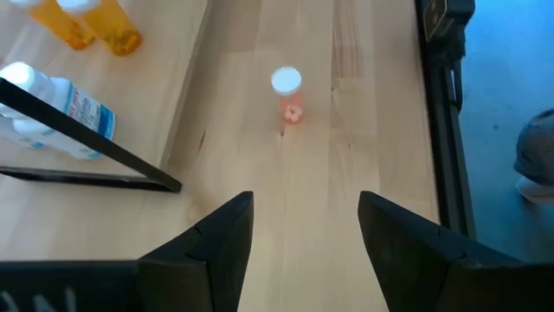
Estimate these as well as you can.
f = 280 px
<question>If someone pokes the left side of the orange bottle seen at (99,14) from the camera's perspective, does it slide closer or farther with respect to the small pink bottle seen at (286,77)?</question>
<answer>Closer.</answer>
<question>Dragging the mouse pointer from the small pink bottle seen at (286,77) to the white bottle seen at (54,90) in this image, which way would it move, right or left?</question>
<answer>Left.</answer>
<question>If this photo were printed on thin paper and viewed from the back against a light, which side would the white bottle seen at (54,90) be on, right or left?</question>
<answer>Right.</answer>
